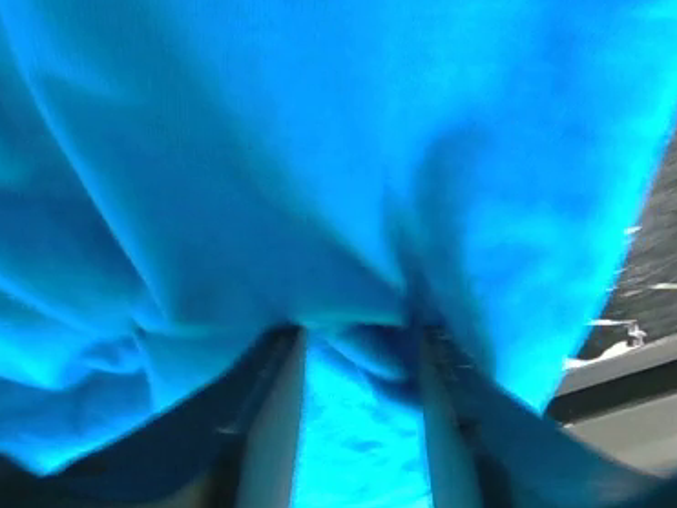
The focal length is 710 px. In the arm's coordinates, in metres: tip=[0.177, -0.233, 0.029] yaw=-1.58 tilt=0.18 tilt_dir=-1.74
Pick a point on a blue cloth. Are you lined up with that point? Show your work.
Blue cloth: at (156, 81)
Going straight down, the gripper lands at: (357, 331)
Offset right in the picture ≈ -0.030 m
Offset up in the picture ≈ 0.059 m
Picture right, in the arm's axes = (cos(yaw), sin(yaw)) = (cos(-1.58), sin(-1.58)) = (-0.009, -1.000)
Picture up, in the arm's axes = (-sin(yaw), cos(yaw)) = (1.000, -0.009)
Move = offset right × picture right + offset up × picture up = -0.030 × (-0.009, -1.000) + 0.059 × (1.000, -0.009) = (0.059, 0.029) m
New position = tip + move = (0.177, -0.233) + (0.059, 0.029) = (0.236, -0.204) m
Distance to move = √(0.059² + 0.029²) = 0.066 m
Lined up (within 0.02 m)? 0.066 ≥ 0.02, so no
